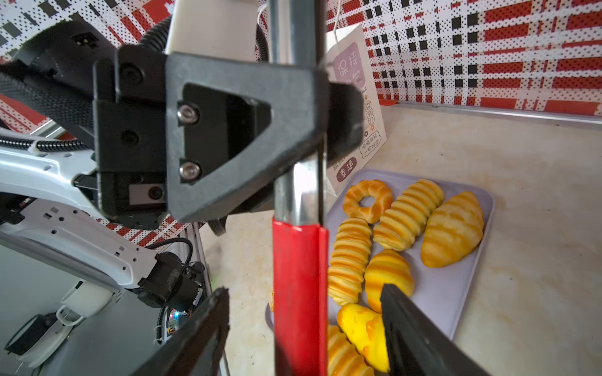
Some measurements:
Which side of the short ridged loaf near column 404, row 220 is its far side from the gripper, left or right, as the camera sees it? right
Which half of the photo, right or left, would you crop off to get rid of the short ridged loaf? right
